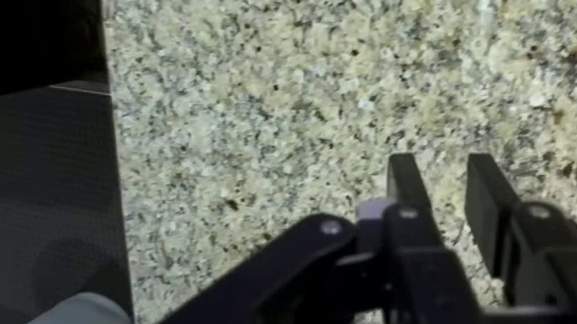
Compare the point at (399, 277) with the point at (110, 131): which one is closer to the camera?
Answer:
The point at (399, 277)
Measure the straight-line distance from the point at (117, 138) to the point at (21, 128). Report lengths in inches.
Answer:
~61.0 in
Depth to the point at (117, 138), please. Report lengths in inches.
Answer:
~21.0 in
I need to know which is nearer the camera, the point at (21, 128) or the point at (229, 39).
Answer:
The point at (229, 39)
depth of the point at (199, 119)
Report lengths in inches.
Answer:
~19.0 in
What's the camera's distance to the point at (314, 91)? Report lengths in inches.
Answer:
~16.7 in
what's the real distance the point at (314, 91) to the point at (110, 131)
Report lengths in inches.
Answer:
~55.8 in
